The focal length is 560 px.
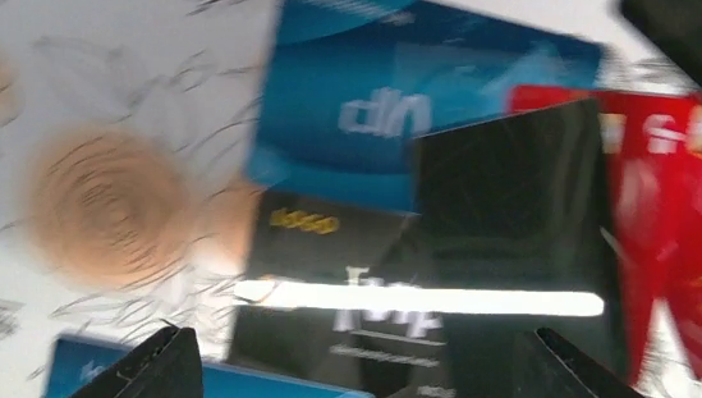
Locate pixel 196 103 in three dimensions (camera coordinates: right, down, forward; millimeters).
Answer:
(-37, -23, 132)

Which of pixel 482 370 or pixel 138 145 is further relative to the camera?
pixel 482 370

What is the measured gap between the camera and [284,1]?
5.06 inches

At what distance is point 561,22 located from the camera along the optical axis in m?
0.138

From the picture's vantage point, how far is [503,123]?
0.142 metres

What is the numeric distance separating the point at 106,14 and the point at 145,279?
6.6cm

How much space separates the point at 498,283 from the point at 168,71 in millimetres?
102

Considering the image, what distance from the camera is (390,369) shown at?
15.7cm

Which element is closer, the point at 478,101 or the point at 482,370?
the point at 478,101

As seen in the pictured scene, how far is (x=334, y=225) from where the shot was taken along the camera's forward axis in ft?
0.473

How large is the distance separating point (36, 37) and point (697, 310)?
19.2 cm

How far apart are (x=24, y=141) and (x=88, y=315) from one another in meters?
0.046

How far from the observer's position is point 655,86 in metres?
0.145

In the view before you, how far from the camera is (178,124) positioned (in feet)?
0.437

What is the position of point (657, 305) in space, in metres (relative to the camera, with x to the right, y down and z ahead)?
(0.089, 0.030, 0.162)

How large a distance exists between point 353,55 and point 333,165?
2.8cm

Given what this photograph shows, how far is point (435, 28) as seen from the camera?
134mm

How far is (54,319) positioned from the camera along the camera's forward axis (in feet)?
0.467

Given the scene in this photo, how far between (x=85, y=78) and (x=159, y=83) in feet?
0.056

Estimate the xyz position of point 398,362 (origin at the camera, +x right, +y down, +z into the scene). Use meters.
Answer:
(0.013, 0.045, 0.157)
